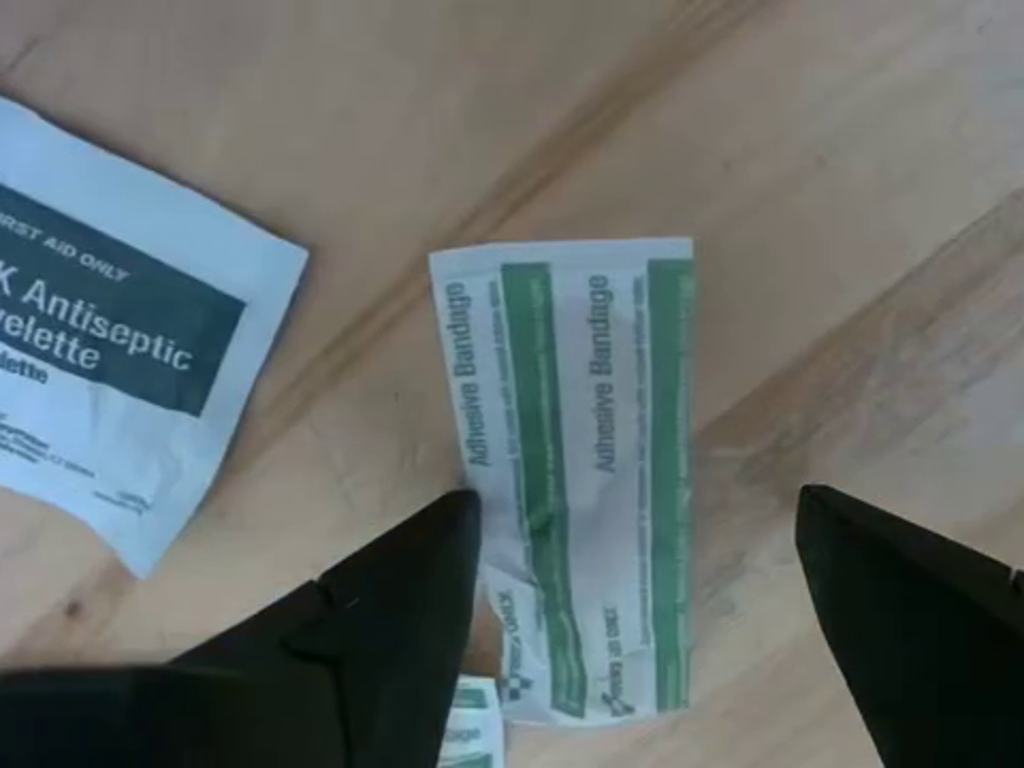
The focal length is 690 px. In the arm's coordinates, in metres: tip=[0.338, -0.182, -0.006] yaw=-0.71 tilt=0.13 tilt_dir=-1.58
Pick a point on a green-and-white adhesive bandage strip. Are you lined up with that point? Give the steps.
Green-and-white adhesive bandage strip: pixel (583, 446)
Where the gripper would land: (630, 512)
Offset right in the image: about -0.008 m
Offset up in the image: about 0.013 m
Image right, in the arm's axes = (cos(yaw), sin(yaw)) = (cos(-0.71), sin(-0.71)) = (0.758, -0.652)
Image up, in the arm's axes = (-sin(yaw), cos(yaw)) = (0.652, 0.758)
Move = offset right * image right + offset up * image up = -0.008 * (0.758, -0.652) + 0.013 * (0.652, 0.758) = (0.002, 0.015) m
Target = tip + move = (0.338, -0.182) + (0.002, 0.015) = (0.340, -0.167) m
Distance to move = sqrt(0.002^2 + 0.015^2) = 0.015 m
Lined up (within 0.02 m)? 0.015 < 0.02, so yes
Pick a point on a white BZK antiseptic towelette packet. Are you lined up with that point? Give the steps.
White BZK antiseptic towelette packet: pixel (62, 321)
Where the gripper would land: (630, 512)
Offset right in the image: about -0.075 m
Offset up in the image: about 0.035 m
Image right, in the arm's axes = (cos(yaw), sin(yaw)) = (cos(-0.71), sin(-0.71)) = (0.758, -0.652)
Image up, in the arm's axes = (-sin(yaw), cos(yaw)) = (0.652, 0.758)
Move = offset right * image right + offset up * image up = -0.075 * (0.758, -0.652) + 0.035 * (0.652, 0.758) = (-0.034, 0.075) m
Target = tip + move = (0.338, -0.182) + (-0.034, 0.075) = (0.304, -0.107) m
Distance to move = sqrt((-0.034)^2 + 0.075^2) = 0.082 m
Lined up (within 0.02 m)? 0.082 >= 0.02, so no
